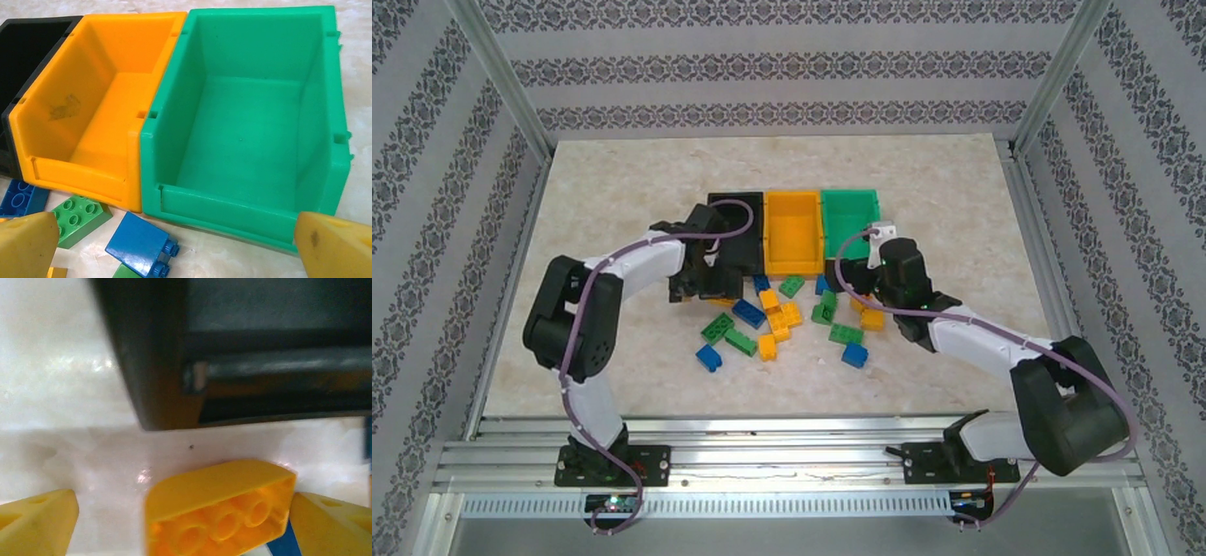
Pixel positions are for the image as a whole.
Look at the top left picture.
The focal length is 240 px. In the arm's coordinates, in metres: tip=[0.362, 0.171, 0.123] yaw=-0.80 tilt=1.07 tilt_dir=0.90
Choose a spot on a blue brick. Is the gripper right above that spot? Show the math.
Blue brick: at (139, 244)
Spot straight below the gripper: (210, 260)
Offset right in the picture ~ -0.045 m
Offset up in the picture ~ 0.008 m
Picture right, in the arm's axes = (cos(yaw), sin(yaw)) = (cos(-0.80), sin(-0.80)) = (0.697, -0.717)
Picture up, in the arm's axes = (-sin(yaw), cos(yaw)) = (0.717, 0.697)
Move = offset right * picture right + offset up * picture up = -0.045 * (0.697, -0.717) + 0.008 * (0.717, 0.697) = (-0.026, 0.038) m
New position = tip + move = (0.362, 0.171) + (-0.026, 0.038) = (0.336, 0.209) m
Distance to move = sqrt((-0.026)**2 + 0.038**2) = 0.046 m
Lined up (within 0.02 m)? 0.046 >= 0.02, so no
